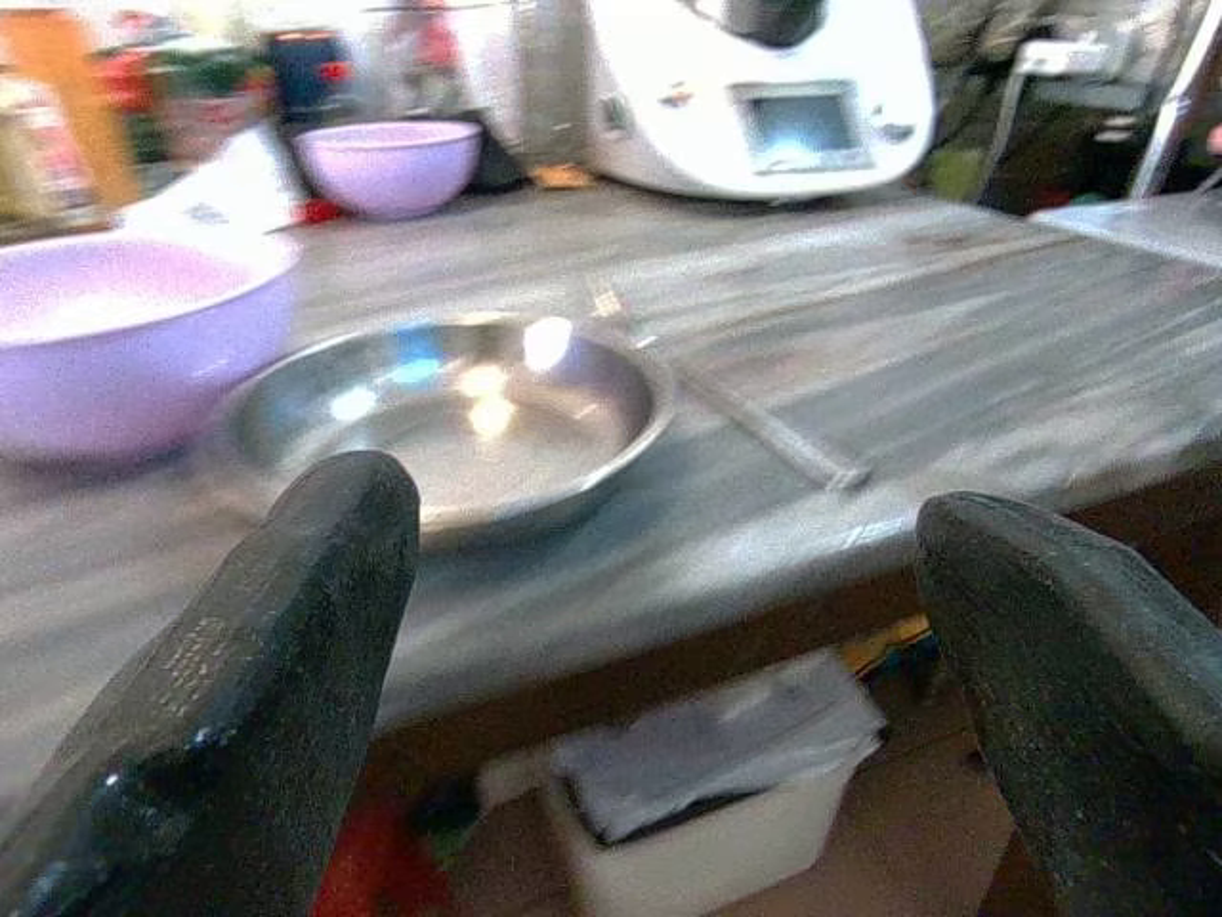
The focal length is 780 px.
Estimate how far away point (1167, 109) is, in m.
0.716
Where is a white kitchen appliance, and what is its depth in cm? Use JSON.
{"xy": [749, 100], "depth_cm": 64.4}
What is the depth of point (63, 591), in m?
0.242
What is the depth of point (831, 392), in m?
0.356
